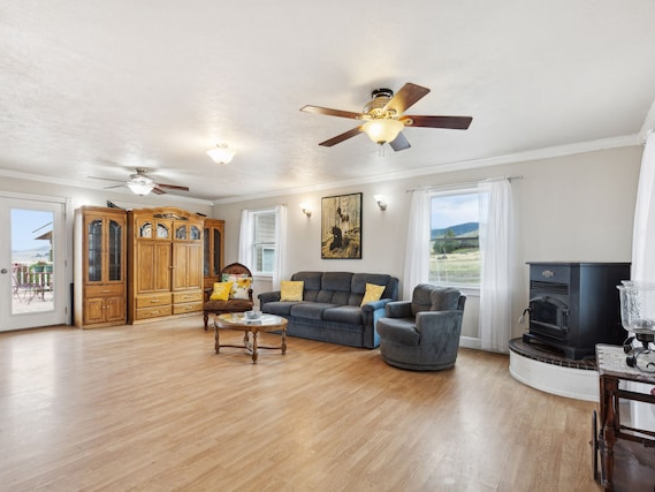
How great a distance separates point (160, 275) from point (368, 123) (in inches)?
225

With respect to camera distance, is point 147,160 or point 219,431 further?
point 147,160

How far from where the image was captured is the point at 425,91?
2151mm

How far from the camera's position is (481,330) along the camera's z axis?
4694 mm

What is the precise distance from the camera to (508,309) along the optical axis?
176 inches

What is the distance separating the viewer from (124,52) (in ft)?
7.56

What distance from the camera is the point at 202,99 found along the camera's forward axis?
9.81 feet

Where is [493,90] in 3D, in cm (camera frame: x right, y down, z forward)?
(132, -123, 277)

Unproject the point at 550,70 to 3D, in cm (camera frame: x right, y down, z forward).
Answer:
(159, -124, 247)

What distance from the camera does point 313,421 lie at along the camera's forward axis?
8.95ft

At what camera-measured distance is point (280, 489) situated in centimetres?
194

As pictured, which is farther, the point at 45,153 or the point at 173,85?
the point at 45,153

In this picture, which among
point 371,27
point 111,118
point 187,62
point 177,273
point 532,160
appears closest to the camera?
point 371,27

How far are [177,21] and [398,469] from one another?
288cm

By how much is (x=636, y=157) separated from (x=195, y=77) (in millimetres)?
4535

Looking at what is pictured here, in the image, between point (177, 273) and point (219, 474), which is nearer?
point (219, 474)

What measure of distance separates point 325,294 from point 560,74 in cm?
449

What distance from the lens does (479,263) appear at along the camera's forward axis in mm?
4865

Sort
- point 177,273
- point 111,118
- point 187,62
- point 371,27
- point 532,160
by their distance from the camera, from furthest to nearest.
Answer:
point 177,273 → point 532,160 → point 111,118 → point 187,62 → point 371,27

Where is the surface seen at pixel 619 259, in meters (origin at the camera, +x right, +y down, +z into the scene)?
(3.28, 0.16, 3.88)

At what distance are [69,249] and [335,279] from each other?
479 centimetres

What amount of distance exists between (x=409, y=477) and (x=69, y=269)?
6783 mm

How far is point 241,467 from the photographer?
7.02 feet
